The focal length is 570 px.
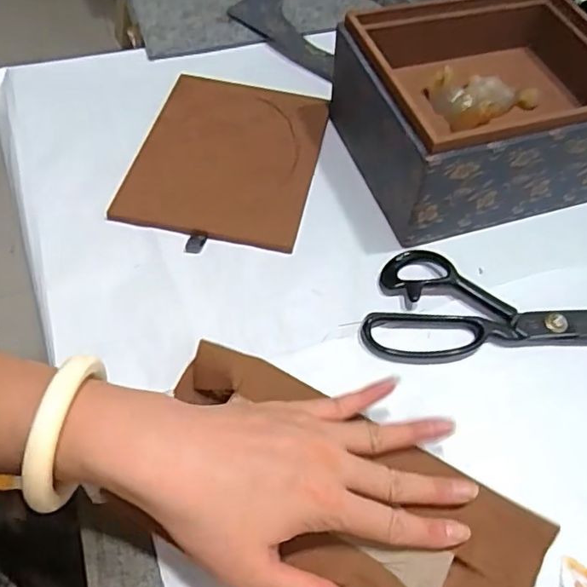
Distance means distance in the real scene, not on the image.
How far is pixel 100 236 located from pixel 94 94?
17.2 centimetres

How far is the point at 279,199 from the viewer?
0.495 meters

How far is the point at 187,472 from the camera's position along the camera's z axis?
0.277m

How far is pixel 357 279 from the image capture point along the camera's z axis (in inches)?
17.72

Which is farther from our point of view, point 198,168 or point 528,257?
point 198,168

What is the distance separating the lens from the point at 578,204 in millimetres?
498

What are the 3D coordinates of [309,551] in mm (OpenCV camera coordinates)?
(9, 144, 312)

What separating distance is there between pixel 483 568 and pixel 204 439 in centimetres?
17.9

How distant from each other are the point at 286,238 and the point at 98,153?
192mm

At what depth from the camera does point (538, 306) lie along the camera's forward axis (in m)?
0.430

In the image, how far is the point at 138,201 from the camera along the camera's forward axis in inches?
19.56

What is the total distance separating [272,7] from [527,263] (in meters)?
0.411

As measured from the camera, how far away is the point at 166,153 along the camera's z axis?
0.527 m

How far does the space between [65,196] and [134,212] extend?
0.058 m

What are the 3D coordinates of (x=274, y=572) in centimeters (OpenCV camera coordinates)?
(-0.9, 13.7, 27.7)

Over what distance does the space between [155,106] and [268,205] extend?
170 mm

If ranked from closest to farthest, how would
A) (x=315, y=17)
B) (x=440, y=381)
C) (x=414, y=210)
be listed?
(x=440, y=381)
(x=414, y=210)
(x=315, y=17)

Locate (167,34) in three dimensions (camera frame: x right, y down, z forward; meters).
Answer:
(-0.129, -0.267, 0.611)

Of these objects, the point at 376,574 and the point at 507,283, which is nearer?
the point at 376,574

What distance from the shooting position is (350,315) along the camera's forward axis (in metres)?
0.428

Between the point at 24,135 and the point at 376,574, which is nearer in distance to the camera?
the point at 376,574

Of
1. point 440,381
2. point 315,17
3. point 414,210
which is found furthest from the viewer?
point 315,17

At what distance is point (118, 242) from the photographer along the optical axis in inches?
18.55
